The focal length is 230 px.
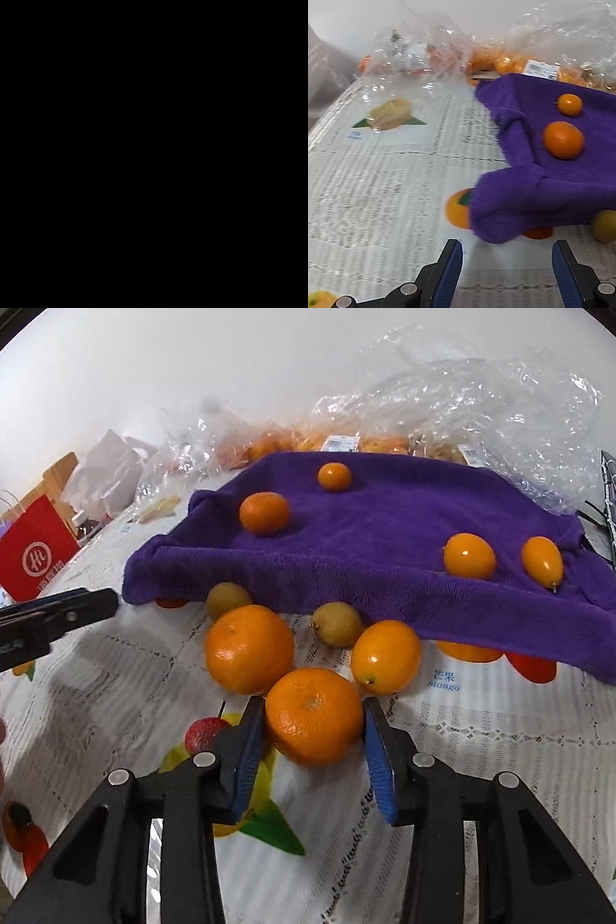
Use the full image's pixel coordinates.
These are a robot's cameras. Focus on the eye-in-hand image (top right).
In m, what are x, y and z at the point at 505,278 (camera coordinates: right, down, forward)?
(0.025, 0.079, 0.127)

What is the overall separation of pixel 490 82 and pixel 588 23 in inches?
10.38

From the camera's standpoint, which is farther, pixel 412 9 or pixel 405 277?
pixel 412 9

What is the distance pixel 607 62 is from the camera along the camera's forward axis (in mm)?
351

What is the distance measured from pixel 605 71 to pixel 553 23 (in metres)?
0.139

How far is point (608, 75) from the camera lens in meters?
0.346

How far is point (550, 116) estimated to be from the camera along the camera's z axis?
27.6 centimetres

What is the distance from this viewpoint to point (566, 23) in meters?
0.365

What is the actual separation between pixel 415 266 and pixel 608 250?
146 millimetres

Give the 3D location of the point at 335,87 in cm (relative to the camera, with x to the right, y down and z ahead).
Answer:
(-27.9, -15.1, 43.0)

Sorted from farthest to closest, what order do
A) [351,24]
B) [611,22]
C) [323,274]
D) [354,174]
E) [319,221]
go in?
[351,24], [611,22], [354,174], [319,221], [323,274]

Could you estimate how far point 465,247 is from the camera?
0.144 m

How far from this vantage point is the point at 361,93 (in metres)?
0.319

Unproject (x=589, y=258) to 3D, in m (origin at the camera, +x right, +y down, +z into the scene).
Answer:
(0.092, 0.075, 0.135)

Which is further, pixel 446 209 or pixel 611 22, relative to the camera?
pixel 611 22

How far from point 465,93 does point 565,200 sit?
0.225m

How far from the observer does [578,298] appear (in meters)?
0.061

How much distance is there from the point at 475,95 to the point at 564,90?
0.128 metres

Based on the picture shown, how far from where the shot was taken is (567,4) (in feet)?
1.150

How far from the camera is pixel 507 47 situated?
15.30 inches

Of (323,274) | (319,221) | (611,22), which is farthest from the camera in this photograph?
(611,22)

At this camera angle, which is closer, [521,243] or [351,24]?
[521,243]

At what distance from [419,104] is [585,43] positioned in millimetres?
338
